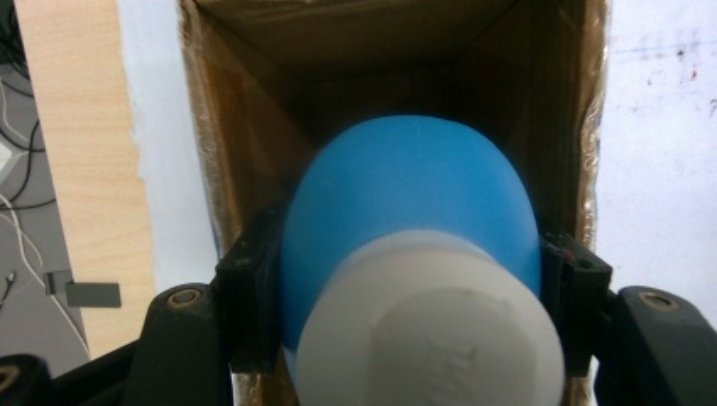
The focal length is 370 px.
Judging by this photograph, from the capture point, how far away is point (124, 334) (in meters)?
0.306

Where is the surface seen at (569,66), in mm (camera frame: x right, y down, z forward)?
(53, -35, 92)

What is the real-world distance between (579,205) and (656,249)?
23.8 cm

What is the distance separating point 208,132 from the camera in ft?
0.308

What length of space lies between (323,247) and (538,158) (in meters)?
0.072

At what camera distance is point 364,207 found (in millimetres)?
71

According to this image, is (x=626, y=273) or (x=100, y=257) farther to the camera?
(x=100, y=257)

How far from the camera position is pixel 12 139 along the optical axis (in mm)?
954

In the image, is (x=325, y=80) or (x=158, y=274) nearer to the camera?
(x=325, y=80)

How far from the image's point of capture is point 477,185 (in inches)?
2.89

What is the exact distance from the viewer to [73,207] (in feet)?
0.950

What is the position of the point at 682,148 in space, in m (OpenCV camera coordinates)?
(0.218, -0.037, 0.245)

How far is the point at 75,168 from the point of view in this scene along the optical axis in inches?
11.17

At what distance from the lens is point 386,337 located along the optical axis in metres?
0.055

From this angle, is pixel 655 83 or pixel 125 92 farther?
pixel 125 92

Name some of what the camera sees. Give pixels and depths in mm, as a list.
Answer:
- cardboard box (246, 127): 116 mm
- blue bottle (406, 210): 69 mm

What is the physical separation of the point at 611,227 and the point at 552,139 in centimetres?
20.0

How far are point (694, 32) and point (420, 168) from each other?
0.912ft
